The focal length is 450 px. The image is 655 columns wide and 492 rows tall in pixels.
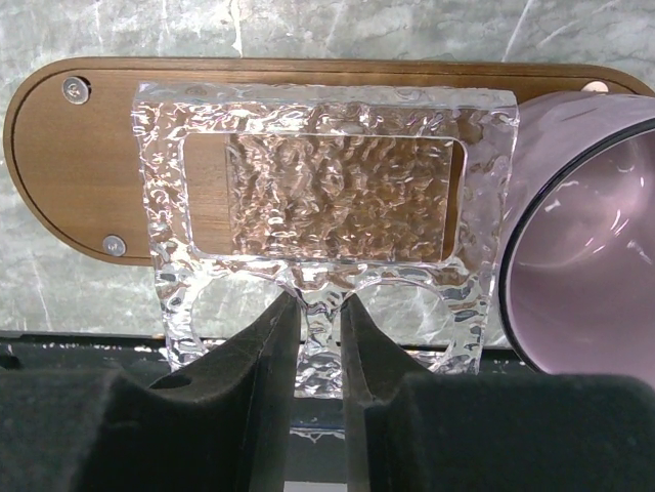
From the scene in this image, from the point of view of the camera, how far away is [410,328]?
269 mm

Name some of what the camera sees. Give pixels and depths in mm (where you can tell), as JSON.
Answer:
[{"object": "brown wooden tray", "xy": [49, 154], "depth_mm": 211}, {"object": "clear textured glass holder", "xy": [335, 185]}, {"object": "pink cup", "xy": [631, 267], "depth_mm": 178}]

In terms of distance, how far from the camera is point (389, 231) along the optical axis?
0.128 meters

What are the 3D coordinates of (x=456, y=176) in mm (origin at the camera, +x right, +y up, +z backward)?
(35, 19, -119)

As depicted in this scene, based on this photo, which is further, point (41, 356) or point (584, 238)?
point (41, 356)

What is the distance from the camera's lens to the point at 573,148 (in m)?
0.113

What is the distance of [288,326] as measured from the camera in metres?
0.115

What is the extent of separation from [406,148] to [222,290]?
180 mm

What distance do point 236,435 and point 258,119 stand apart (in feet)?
0.271

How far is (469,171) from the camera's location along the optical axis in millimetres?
118

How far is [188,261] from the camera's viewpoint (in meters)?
0.135

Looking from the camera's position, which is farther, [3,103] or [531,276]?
[3,103]

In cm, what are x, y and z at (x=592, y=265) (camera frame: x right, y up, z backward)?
(11.8, -0.9, -19.4)

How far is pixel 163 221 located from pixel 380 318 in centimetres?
16.6

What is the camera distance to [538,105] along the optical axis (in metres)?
0.165

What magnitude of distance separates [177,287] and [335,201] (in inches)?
2.20

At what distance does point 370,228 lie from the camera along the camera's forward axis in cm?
12.8

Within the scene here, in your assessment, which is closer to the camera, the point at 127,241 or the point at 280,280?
the point at 280,280
